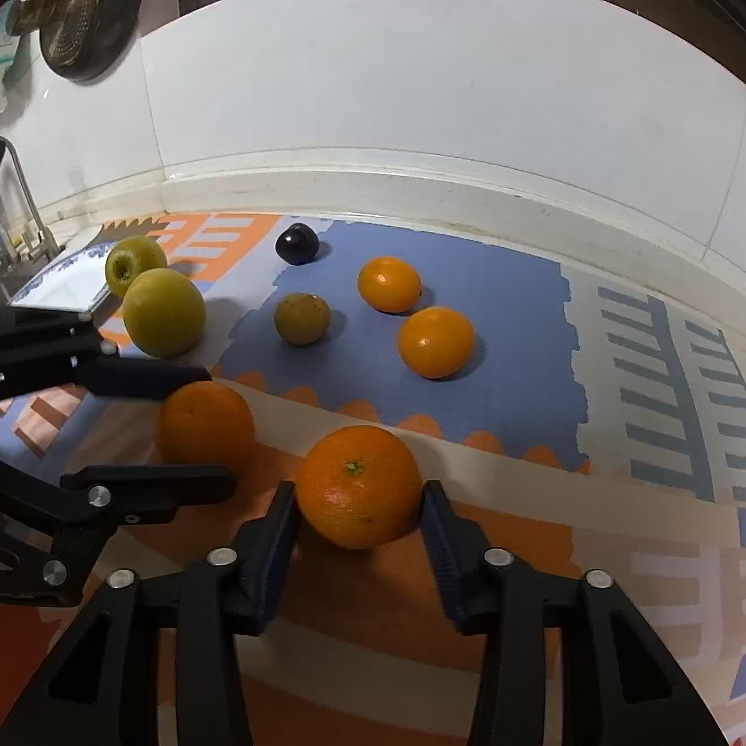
1. Is the green apple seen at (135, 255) closest to the left or right edge of the photo?
left
2. In a horizontally flipped, selfie-style version of this photo, is the green apple on the right or left?
right
